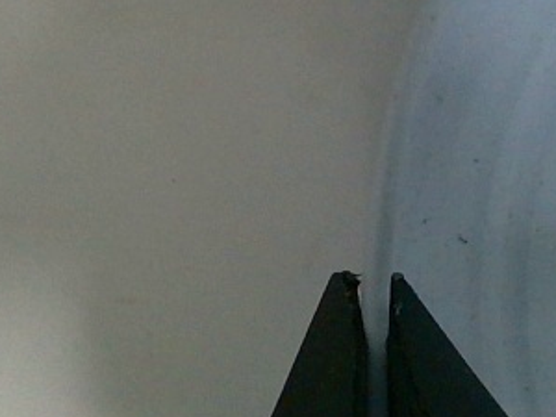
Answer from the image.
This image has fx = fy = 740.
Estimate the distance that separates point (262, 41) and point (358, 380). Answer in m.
~0.06 m

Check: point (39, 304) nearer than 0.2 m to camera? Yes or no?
yes

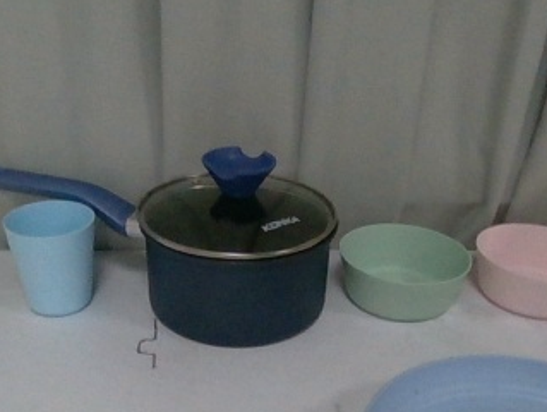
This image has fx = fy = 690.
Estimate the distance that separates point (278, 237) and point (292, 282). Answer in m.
~0.04 m

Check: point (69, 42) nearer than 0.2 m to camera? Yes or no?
no

